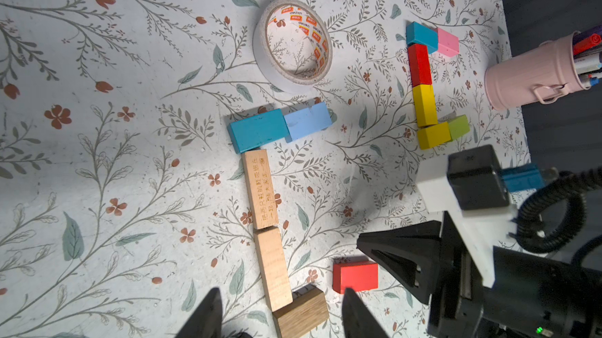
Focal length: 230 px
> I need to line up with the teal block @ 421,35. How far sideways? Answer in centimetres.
It's 22.2cm right.
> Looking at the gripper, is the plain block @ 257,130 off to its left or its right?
That's left.
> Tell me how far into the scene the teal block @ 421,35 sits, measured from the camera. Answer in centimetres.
Estimated at 36.1cm.
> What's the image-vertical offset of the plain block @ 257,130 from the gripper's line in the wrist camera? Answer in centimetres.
The plain block @ 257,130 is 1.7cm up.
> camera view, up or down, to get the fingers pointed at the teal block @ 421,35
The gripper should go up.
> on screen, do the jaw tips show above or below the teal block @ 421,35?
The jaw tips appear below the teal block @ 421,35 in the image.
